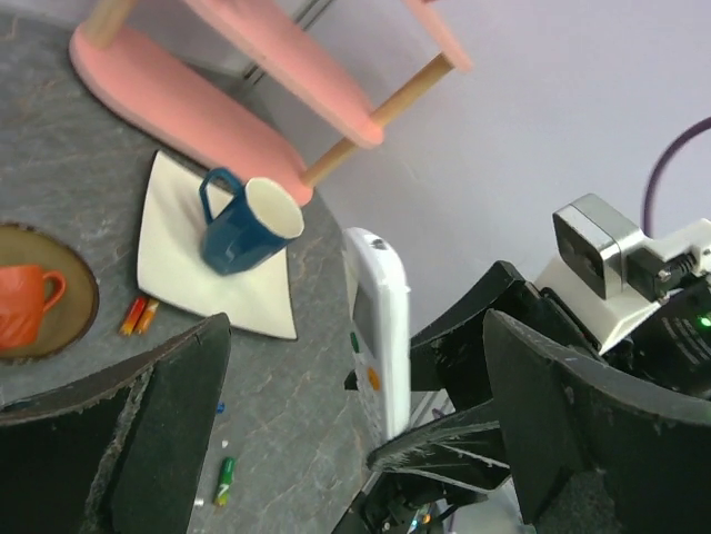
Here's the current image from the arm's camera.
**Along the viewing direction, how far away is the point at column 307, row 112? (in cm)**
87.9

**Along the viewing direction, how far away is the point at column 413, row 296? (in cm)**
85.3

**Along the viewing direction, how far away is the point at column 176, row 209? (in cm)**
52.8

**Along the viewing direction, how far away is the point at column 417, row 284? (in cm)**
84.8

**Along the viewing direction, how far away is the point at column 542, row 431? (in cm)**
10.2

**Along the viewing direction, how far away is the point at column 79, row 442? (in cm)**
7.0

